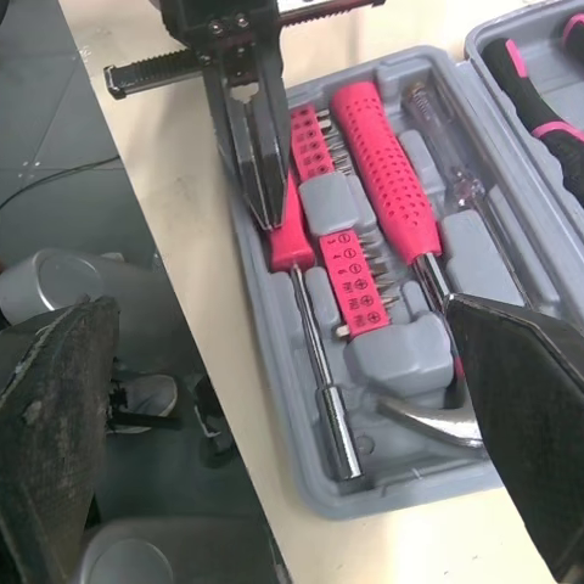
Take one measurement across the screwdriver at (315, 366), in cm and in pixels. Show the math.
Real size ≈ 10.7 cm
Opposite edges: (283, 218), (340, 478)
Apparent size = sqrt((340 - 283)^2 + (478 - 218)^2) = 266 px
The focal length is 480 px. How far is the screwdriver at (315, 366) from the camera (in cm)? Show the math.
Distance from the camera = focal length * real size / apparent size = 480 * 10.7 / 266 = 19.3 cm
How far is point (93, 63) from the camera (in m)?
0.341
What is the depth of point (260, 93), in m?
0.202
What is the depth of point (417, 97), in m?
0.231
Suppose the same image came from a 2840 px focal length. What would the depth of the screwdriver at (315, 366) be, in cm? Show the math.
Distance from the camera = focal length * real size / apparent size = 2840 * 10.7 / 266 = 114.2 cm
